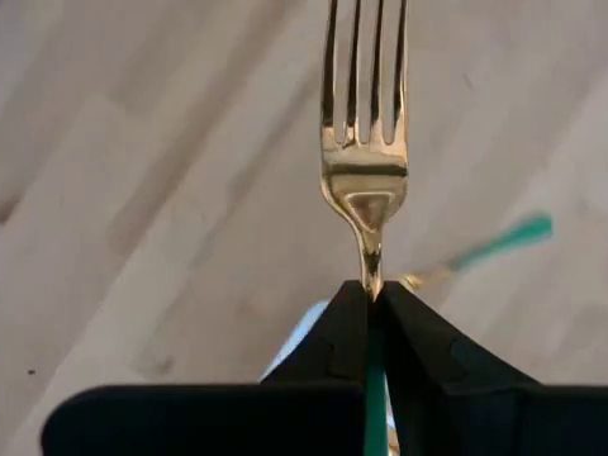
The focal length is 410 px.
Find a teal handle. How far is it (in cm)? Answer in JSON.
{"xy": [532, 232], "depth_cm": 34.4}
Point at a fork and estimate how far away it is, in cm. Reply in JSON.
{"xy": [362, 183], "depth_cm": 10.9}
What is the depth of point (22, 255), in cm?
32.2
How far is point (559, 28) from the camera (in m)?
0.328
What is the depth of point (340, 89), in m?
0.112
